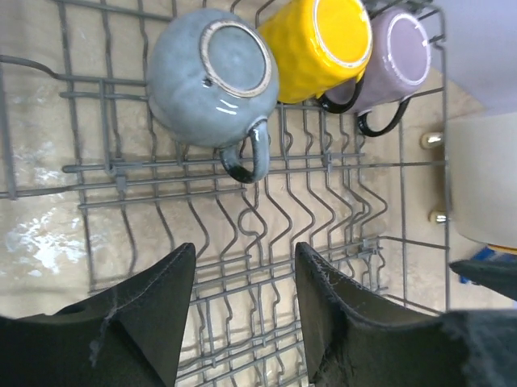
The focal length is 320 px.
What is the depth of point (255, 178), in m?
0.26
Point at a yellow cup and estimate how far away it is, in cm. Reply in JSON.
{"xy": [318, 39], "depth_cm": 25.3}
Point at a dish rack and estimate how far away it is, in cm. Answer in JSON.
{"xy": [320, 197], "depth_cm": 38.5}
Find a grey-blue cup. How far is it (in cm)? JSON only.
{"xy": [212, 72], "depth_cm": 20.3}
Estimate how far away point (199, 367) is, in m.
0.31
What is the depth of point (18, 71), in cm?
22.7
